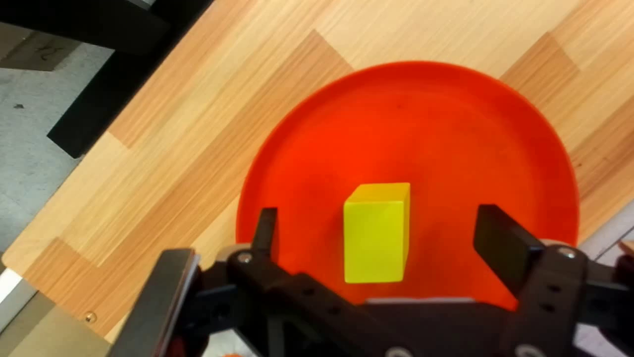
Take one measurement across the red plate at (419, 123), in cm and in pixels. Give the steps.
Physical size ≈ 17.4 cm
Edges: (246, 178), (576, 187)
Apparent size = √((576 - 246)² + (187 - 178)²) = 330 px
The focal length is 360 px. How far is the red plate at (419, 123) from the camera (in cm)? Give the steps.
Depth = focal length × physical size / apparent size = 360 × 17.4 / 330 = 19.0 cm
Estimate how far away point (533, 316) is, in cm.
7.6
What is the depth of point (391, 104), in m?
0.197
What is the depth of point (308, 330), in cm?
8.1
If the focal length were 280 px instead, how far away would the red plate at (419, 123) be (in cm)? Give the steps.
Depth = focal length × physical size / apparent size = 280 × 17.4 / 330 = 14.8 cm
